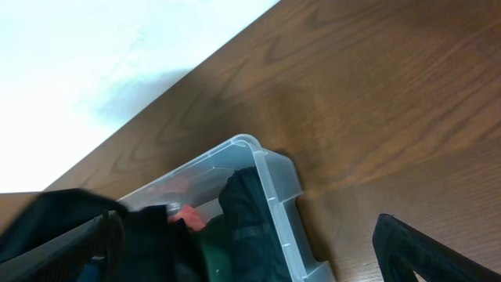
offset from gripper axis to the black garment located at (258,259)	1 cm right; 23 cm down
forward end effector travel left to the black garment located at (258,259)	18 cm
